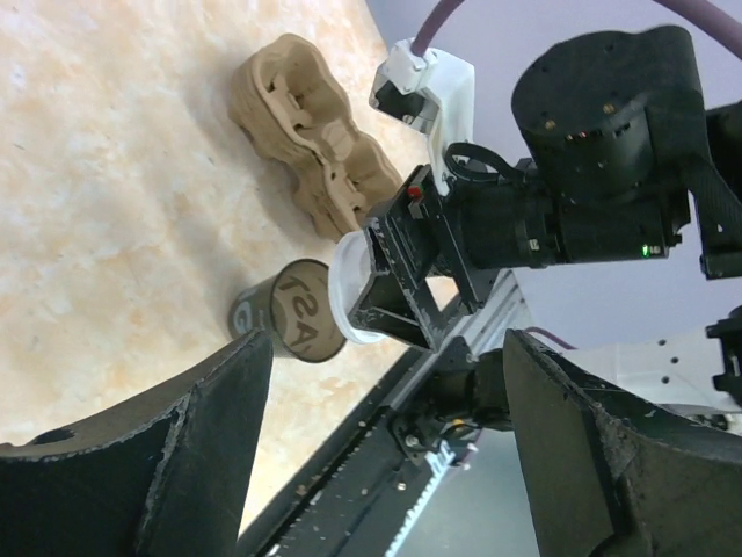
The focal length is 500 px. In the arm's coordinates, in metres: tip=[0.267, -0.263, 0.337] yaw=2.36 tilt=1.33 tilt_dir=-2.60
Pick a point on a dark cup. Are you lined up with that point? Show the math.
Dark cup: pixel (284, 306)
Where the gripper would land if lowered vertically: (72, 412)
Offset right in the image ≈ 0.113 m
Offset up in the image ≈ 0.086 m
Image right, in the arm's axes = (cos(yaw), sin(yaw)) = (cos(2.36), sin(2.36)) = (-0.710, 0.704)
Image up, in the arm's axes = (-sin(yaw), cos(yaw)) = (-0.704, -0.710)
Move = offset right × image right + offset up × image up = 0.113 × (-0.710, 0.704) + 0.086 × (-0.704, -0.710) = (-0.141, 0.018) m
Goal = tip + move = (0.267, -0.263) + (-0.141, 0.018) = (0.126, -0.245) m
Length of the move = √((-0.141)² + 0.018²) = 0.142 m
Lined up (within 0.02 m)? 0.142 ≥ 0.02, so no
